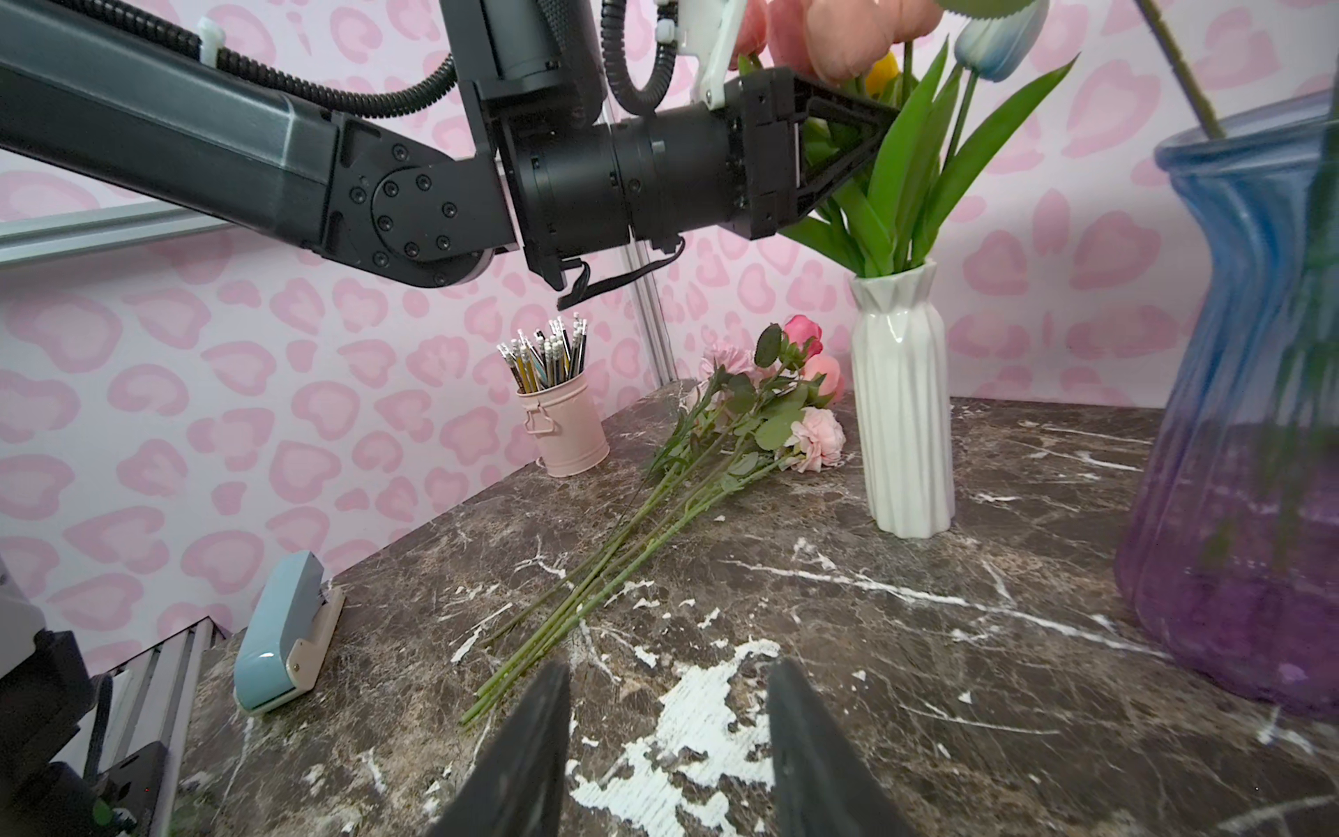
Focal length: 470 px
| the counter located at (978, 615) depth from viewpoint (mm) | 280 |
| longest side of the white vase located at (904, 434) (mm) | 179 |
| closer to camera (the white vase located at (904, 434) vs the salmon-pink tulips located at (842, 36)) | salmon-pink tulips |
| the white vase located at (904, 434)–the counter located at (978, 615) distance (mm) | 110 |
